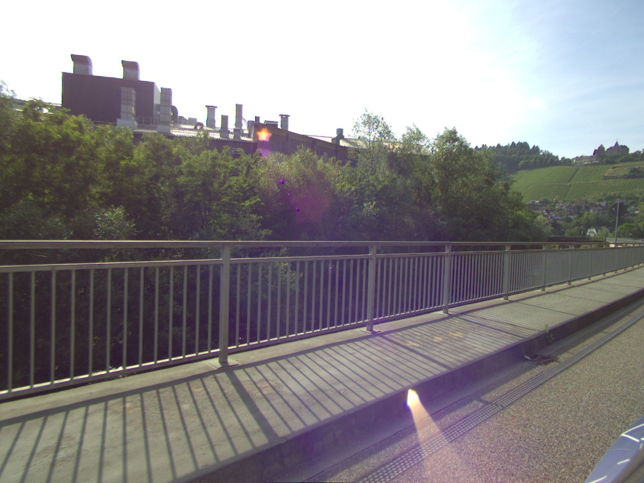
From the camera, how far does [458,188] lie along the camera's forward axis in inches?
1687

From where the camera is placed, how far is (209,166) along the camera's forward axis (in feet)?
72.6

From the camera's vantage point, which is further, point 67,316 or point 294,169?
point 294,169

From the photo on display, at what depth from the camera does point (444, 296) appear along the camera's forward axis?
269 inches

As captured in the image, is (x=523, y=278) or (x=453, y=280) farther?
(x=523, y=278)

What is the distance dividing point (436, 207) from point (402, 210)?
8.39 meters

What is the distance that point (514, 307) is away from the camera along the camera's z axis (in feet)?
24.9

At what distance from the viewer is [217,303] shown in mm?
18777

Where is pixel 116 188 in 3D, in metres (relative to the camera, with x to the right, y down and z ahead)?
(-10.50, -2.59, 20.14)

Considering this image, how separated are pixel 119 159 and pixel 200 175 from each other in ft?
17.7

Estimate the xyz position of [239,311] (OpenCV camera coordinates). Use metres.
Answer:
(-3.97, 3.25, 19.21)

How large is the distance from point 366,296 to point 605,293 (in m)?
21.8

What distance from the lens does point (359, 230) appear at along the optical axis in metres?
32.0

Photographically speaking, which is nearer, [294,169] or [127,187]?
[127,187]

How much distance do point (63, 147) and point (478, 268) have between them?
1884cm

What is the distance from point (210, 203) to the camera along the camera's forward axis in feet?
88.5

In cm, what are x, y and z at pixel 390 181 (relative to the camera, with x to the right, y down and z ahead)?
(608, -514, 3557)

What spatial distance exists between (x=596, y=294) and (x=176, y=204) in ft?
66.7

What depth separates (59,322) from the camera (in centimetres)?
1370

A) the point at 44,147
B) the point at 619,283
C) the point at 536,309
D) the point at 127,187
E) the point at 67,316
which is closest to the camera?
the point at 536,309

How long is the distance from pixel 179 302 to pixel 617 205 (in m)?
20.7

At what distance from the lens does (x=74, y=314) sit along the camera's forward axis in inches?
565

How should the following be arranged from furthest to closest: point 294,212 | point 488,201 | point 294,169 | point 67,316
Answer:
point 488,201 > point 294,169 > point 294,212 > point 67,316
